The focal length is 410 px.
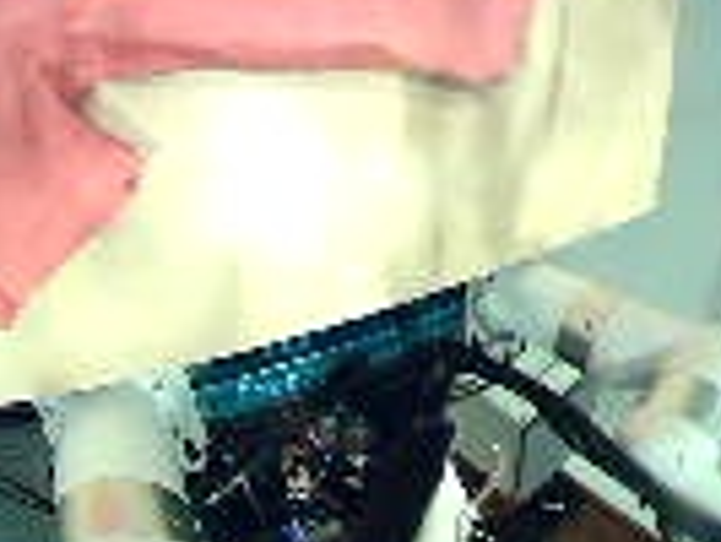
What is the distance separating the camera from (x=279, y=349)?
39.5cm

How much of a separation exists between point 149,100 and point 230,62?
5.7 cm

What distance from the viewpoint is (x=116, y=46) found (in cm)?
18.2

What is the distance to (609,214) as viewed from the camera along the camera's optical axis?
0.531 metres

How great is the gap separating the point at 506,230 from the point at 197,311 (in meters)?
0.311

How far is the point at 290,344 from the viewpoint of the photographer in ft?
1.308

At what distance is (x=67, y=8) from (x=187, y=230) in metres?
0.154

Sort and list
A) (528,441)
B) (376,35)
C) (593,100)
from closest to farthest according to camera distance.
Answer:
(376,35) < (593,100) < (528,441)

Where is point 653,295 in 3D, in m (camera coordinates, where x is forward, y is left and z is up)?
(1.057, -0.867, -0.110)

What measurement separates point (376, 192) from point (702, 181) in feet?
3.348

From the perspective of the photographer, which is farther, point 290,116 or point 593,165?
point 593,165

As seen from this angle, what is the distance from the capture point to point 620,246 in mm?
1104

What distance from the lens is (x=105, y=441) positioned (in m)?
0.250

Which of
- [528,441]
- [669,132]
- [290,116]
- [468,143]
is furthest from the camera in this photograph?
[528,441]

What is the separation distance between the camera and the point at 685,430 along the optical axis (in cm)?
25.1

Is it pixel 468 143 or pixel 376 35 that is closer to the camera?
pixel 376 35

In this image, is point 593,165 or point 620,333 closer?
point 620,333

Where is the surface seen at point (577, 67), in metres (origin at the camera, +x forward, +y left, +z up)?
(0.383, -0.244, 0.224)

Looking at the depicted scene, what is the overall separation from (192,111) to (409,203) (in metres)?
0.188

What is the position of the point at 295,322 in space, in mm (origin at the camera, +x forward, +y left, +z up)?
(338, 53, -42)

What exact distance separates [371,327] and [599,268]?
3.493ft

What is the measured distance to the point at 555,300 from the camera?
1.368ft

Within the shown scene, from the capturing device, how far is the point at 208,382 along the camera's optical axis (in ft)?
1.212
